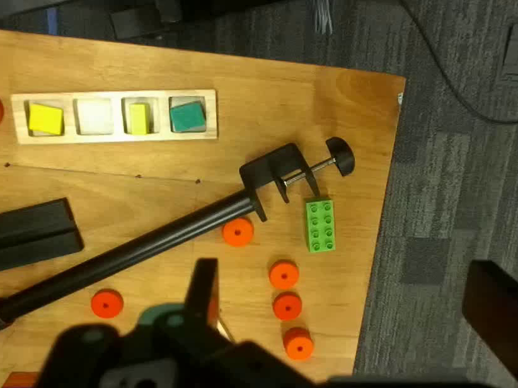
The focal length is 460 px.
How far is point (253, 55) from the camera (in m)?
1.334
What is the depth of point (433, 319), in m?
1.655
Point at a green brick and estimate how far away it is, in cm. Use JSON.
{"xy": [321, 228], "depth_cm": 54.8}
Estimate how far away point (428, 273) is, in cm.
160.0
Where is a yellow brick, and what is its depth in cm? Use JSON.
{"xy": [43, 114], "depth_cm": 49.2}
